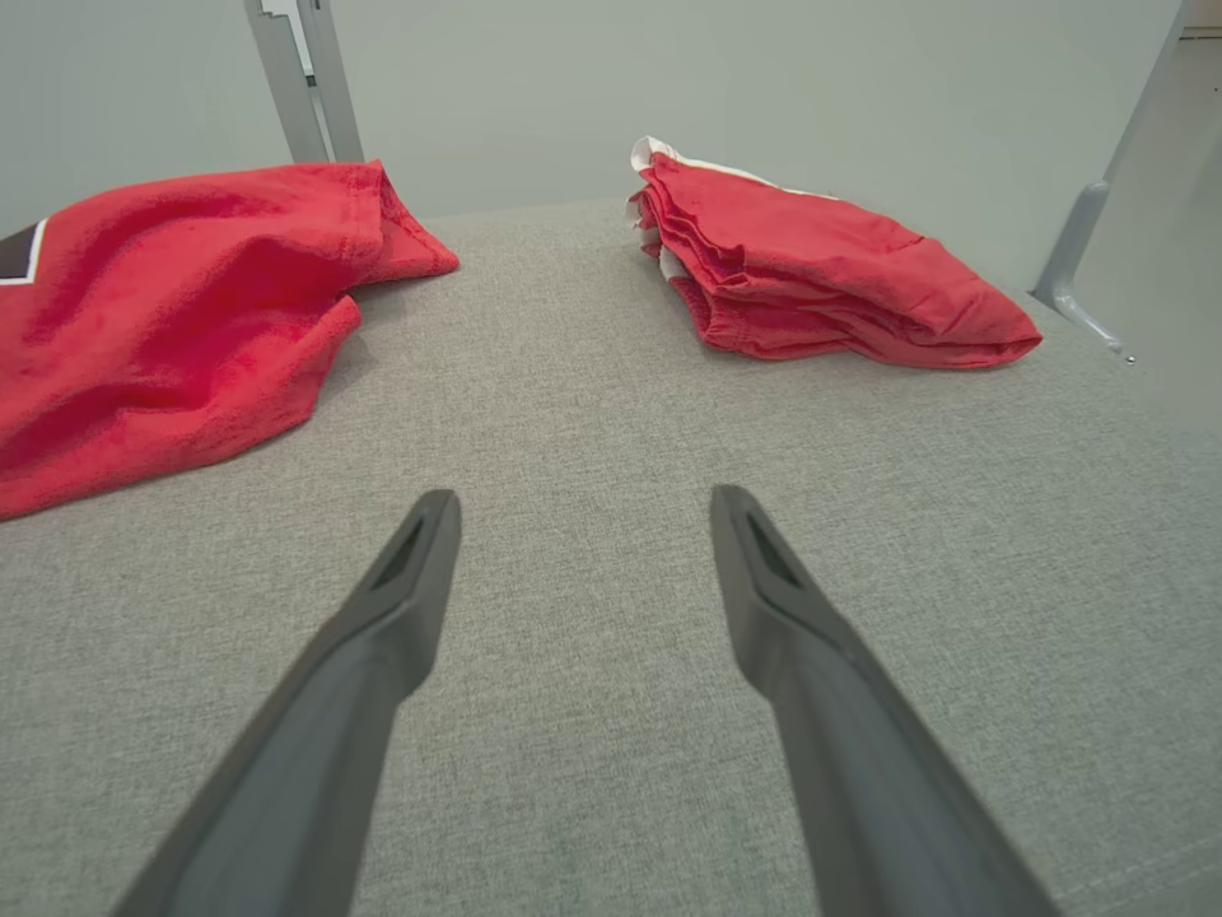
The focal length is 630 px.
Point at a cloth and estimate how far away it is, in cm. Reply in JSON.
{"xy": [802, 275], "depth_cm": 26.3}
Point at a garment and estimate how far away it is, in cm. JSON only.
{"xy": [119, 348], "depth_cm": 24.1}
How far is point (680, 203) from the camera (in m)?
0.316
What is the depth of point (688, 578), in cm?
21.8
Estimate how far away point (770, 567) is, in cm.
9.1
